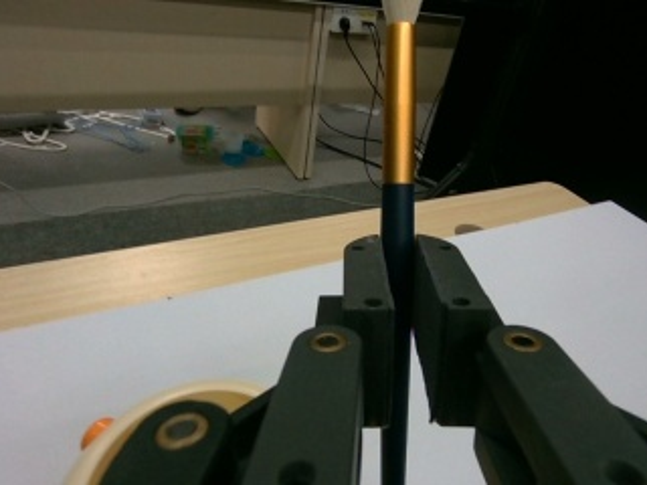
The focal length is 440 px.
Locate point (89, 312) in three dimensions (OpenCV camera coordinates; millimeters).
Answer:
(-187, 56, 370)

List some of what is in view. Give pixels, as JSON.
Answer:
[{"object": "holder", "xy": [140, 419]}]

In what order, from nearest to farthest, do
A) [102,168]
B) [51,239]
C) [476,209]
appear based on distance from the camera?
[476,209], [51,239], [102,168]

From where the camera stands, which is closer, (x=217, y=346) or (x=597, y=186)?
(x=217, y=346)

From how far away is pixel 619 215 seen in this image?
0.586 metres

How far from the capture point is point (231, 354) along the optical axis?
0.326 metres

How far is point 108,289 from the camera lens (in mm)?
393

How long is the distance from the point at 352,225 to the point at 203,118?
72.56 inches

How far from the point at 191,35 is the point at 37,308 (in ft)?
3.967

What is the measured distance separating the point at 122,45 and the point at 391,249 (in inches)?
57.37

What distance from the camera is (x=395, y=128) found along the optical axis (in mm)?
90

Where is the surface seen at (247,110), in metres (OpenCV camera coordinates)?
(-0.376, -0.666, 2.248)

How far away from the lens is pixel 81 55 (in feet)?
4.209

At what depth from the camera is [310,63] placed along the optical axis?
1549 mm

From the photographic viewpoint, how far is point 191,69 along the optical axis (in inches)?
56.00

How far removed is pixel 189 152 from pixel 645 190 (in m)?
1.657

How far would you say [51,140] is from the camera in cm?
186.6

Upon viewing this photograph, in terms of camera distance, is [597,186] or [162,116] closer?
[597,186]
